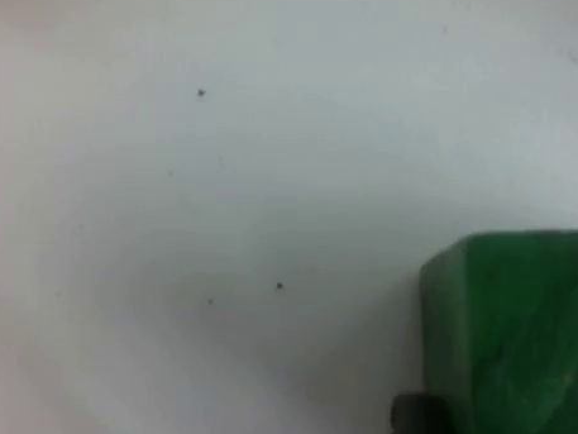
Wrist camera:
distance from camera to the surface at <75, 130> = 0.150 m
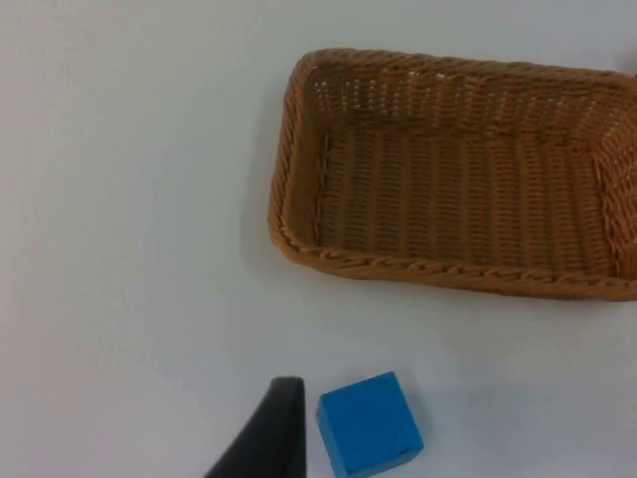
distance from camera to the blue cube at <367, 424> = 0.364 m
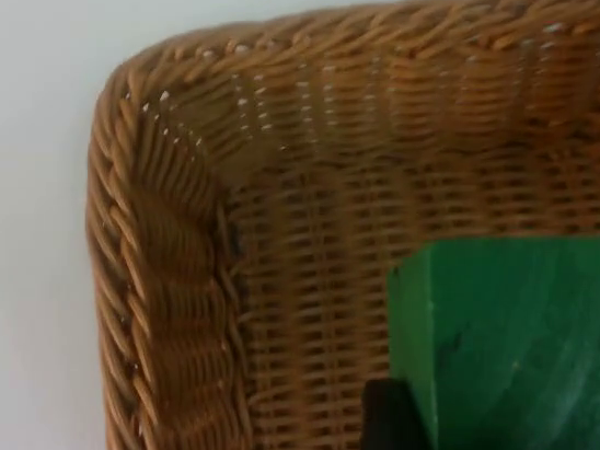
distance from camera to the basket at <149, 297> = 0.187 m
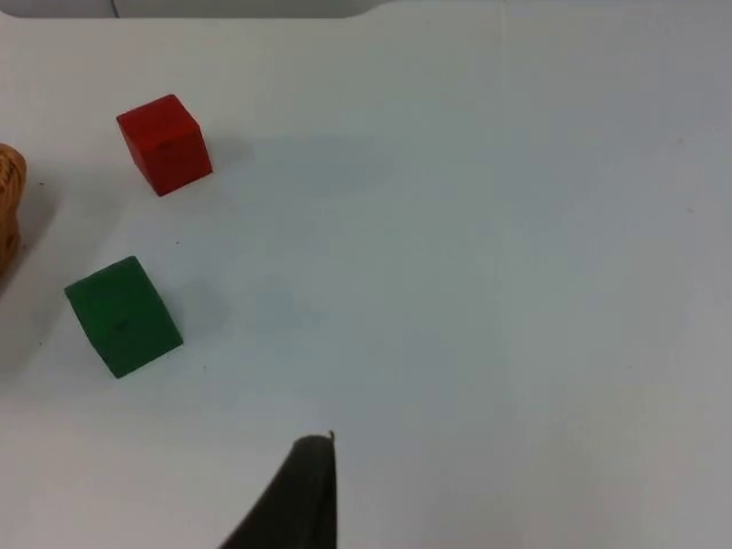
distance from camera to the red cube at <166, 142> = 0.525 m
